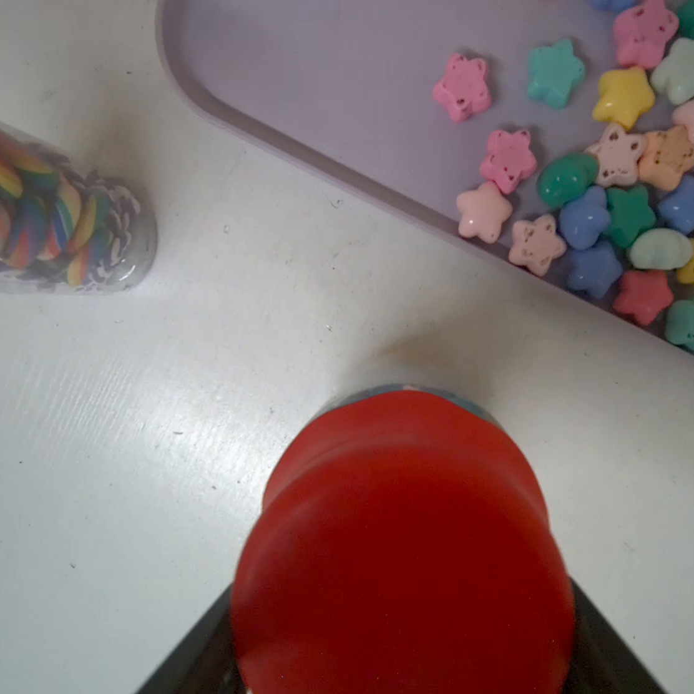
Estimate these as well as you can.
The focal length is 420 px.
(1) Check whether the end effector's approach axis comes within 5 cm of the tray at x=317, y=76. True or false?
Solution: false
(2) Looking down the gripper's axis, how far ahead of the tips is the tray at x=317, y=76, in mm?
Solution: about 157 mm
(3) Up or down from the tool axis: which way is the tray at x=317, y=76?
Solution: up
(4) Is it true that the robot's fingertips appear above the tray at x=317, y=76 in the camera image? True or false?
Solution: false
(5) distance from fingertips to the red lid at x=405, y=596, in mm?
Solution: about 29 mm
